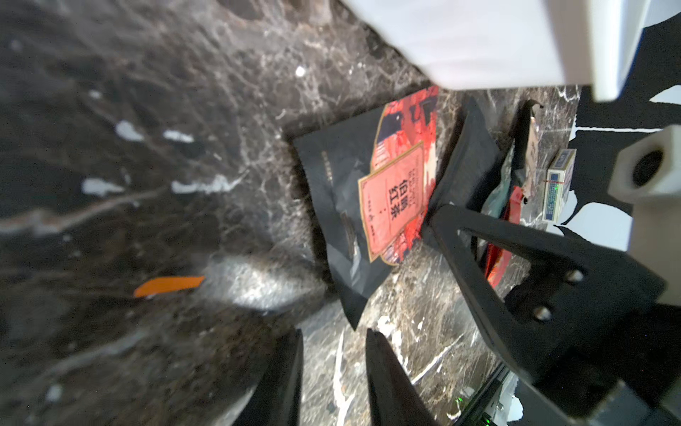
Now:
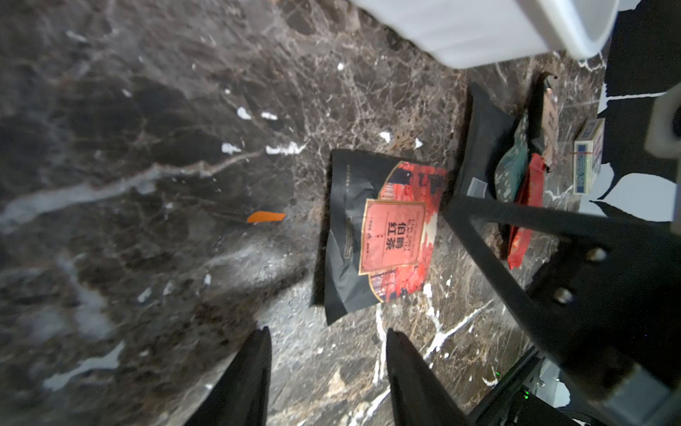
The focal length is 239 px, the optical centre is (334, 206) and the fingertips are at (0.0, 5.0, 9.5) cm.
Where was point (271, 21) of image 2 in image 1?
out of view
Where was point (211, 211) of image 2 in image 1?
[61, 287]
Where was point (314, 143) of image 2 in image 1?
[255, 175]
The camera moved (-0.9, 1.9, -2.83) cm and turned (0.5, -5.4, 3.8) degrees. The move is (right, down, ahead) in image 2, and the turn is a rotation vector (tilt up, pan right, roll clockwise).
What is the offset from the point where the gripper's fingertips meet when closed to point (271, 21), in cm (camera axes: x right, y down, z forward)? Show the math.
Same point in image 1: out of view, so can't triangulate
Estimated depth: about 8.7 cm
Right of the camera: about -2.3 cm
Down from the camera: about -6.3 cm
Offset = (right, down, depth) - fingertips = (-2.3, -6.3, 8.7) - (0.0, 5.0, 9.5) = (-2.3, -11.3, -0.8) cm
Would closing now pinch that exact spot? no
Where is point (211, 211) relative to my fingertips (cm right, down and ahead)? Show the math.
Same point in image 1: (61, 287)
Lens distortion: small
Without the rotation = (61, 287) rotated by (-0.5, 5.4, -3.8) degrees = (113, 297)
Disparity in x = 113 - 211 = -98 px
Pixels from centre = 113 - 334 = -221 px
Depth = (focal length * move right - pixels from centre * move ahead) / disparity = (239 * (-0.9) - (-221) * (-2.83)) / (-98) = (-215.1 - 625.43) / (-98) = -840.53 / (-98) = 8.6 cm
Right of the camera = (x - centre x) * depth / focal length = (211 - 334) * 8.6 / 239 = -4.4 cm
Down from the camera = (y - centre y) * depth / focal length = (211 - 206) * 8.6 / 239 = 0.2 cm
Offset = (right, down, depth) - fingertips = (-4.4, 0.2, 8.6) - (0.0, 5.0, 9.5) = (-4.4, -4.8, -0.9) cm
Would closing now pinch that exact spot? no
